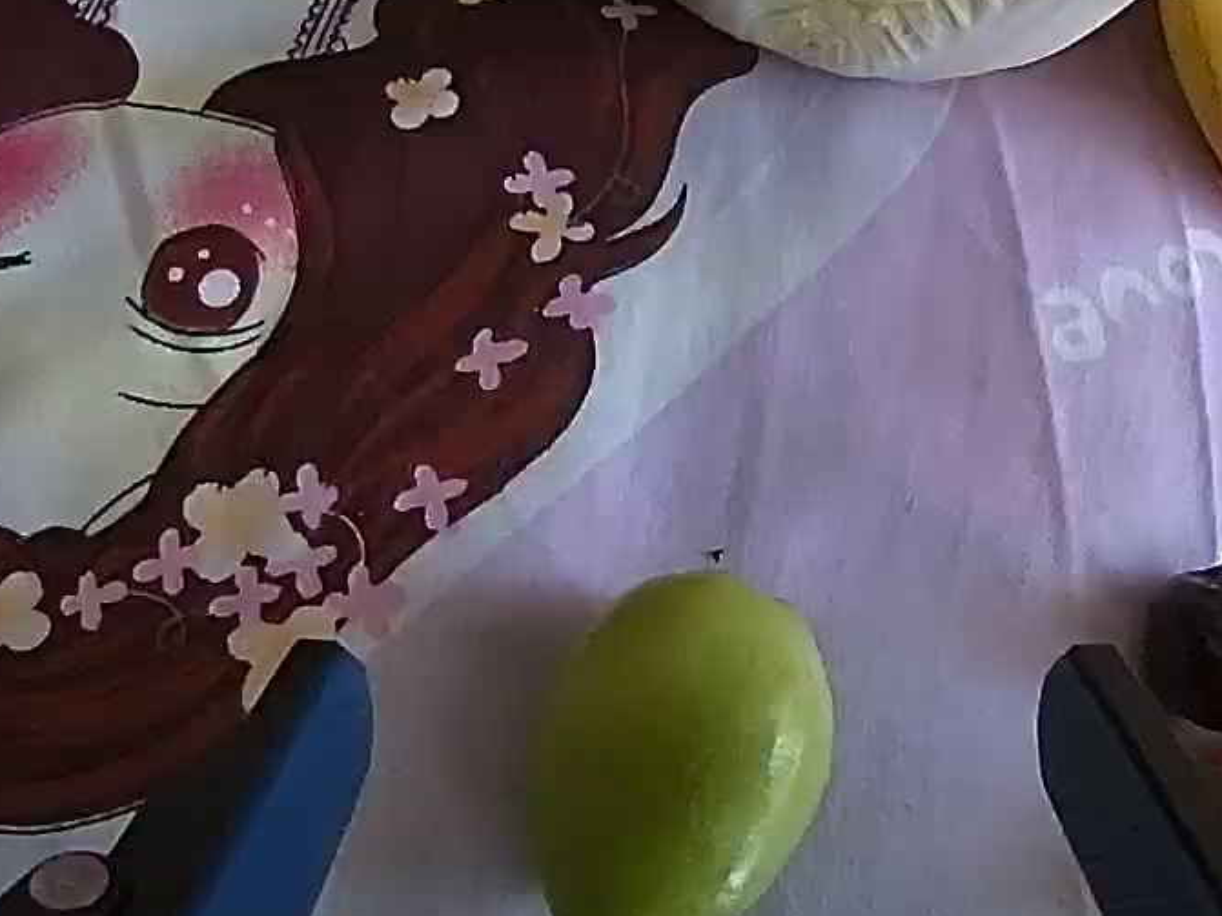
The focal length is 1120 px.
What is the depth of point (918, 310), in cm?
18.9
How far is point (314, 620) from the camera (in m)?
0.15
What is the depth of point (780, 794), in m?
0.13
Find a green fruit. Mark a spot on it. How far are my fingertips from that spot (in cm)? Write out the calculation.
Where the fingertips would meet: pixel (694, 660), depth: about 13.1 cm
Green fruit: pixel (685, 776), depth: about 12.8 cm
Ahead = object depth - fingertip depth = 12.8 - 13.1 = -0.3 cm
Right of the fingertips: about -0.1 cm
Down from the fingertips: about 1.4 cm
Straight-line distance = sqrt(ahead^2 + right^2 + down^2) = sqrt((-0.3)^2 + (-0.1)^2 + 1.4^2) = 1.4 cm
